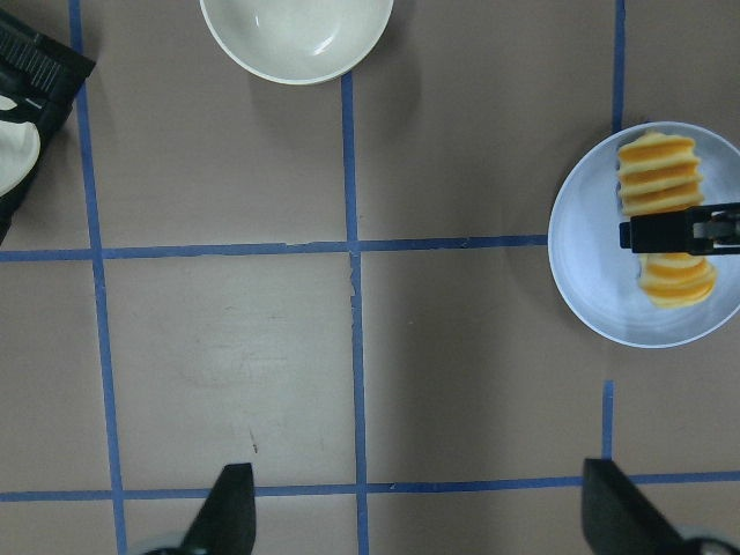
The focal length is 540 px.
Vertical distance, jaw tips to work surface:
14 in.
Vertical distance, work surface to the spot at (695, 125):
1 in.
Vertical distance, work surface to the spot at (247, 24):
1 in.
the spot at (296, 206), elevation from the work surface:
0 in.
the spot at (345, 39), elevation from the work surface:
1 in.
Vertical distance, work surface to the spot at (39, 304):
0 in.
